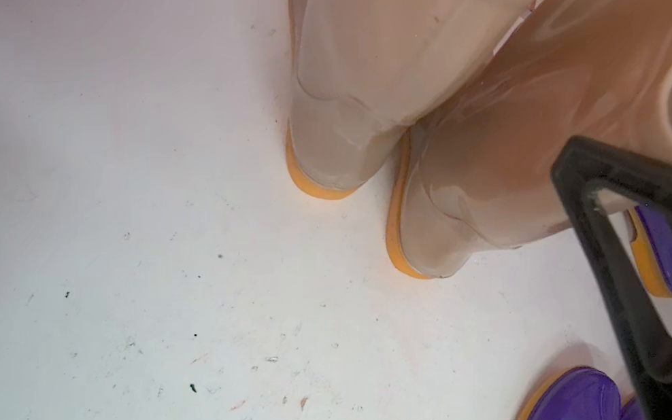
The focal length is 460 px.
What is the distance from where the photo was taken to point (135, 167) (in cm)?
33.8

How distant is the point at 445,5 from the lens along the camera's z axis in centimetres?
14.9

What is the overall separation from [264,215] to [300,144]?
6.0 centimetres

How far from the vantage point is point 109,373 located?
11.93 inches

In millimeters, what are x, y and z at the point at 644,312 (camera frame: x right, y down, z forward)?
(87, 27, 111)

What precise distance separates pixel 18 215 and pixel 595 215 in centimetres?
31.6

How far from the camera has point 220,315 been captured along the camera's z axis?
12.73 inches

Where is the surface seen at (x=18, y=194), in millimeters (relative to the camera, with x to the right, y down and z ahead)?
(-172, -6, 320)

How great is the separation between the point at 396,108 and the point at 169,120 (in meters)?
0.194

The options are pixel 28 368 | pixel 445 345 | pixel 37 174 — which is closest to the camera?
pixel 28 368

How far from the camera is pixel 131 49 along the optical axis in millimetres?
358

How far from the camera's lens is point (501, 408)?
34.8cm

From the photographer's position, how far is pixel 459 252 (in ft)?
0.939

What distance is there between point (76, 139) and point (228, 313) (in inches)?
5.27

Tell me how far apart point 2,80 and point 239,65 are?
13.1 cm

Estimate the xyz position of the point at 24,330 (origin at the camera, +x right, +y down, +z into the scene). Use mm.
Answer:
(-163, 64, 301)

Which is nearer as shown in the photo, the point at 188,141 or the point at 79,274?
the point at 79,274

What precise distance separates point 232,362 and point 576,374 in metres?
0.265

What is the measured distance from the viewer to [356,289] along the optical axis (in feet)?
1.142

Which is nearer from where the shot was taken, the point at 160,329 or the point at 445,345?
the point at 160,329

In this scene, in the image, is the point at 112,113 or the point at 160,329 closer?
the point at 160,329

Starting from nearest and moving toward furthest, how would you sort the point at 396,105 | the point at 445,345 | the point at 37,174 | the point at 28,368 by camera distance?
the point at 396,105 < the point at 28,368 < the point at 37,174 < the point at 445,345

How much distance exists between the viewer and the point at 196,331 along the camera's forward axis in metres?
0.318
